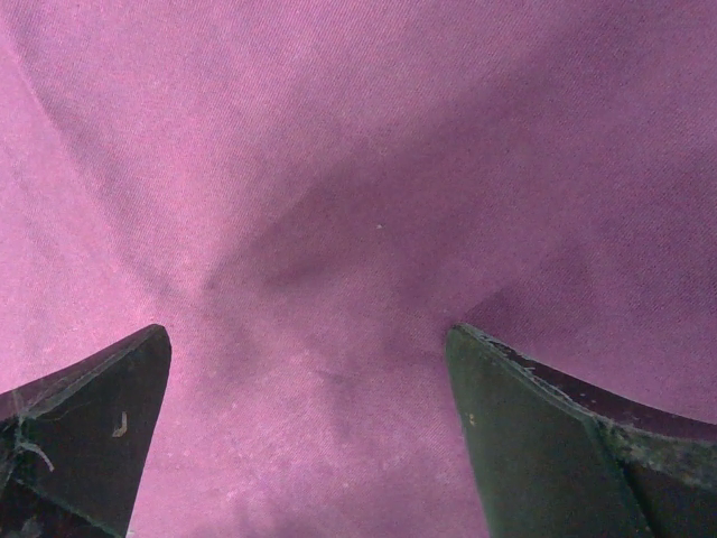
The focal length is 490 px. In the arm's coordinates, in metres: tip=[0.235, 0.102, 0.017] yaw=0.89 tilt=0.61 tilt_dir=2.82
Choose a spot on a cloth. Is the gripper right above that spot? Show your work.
Cloth: at (303, 179)
Going straight down, the gripper lands at: (316, 318)
Offset right in the image ≈ -0.003 m
Offset up in the image ≈ 0.045 m
Image right, in the arm's axes = (cos(yaw), sin(yaw)) = (cos(0.89), sin(0.89)) = (0.629, 0.777)
Image up, in the arm's axes = (-sin(yaw), cos(yaw)) = (-0.777, 0.629)
Move = offset right * image right + offset up * image up = -0.003 * (0.629, 0.777) + 0.045 * (-0.777, 0.629) = (-0.037, 0.026) m
New position = tip + move = (0.235, 0.102) + (-0.037, 0.026) = (0.198, 0.128) m
Distance to move = sqrt((-0.037)^2 + 0.026^2) = 0.045 m
Lined up (within 0.02 m)? 0.045 >= 0.02, so no
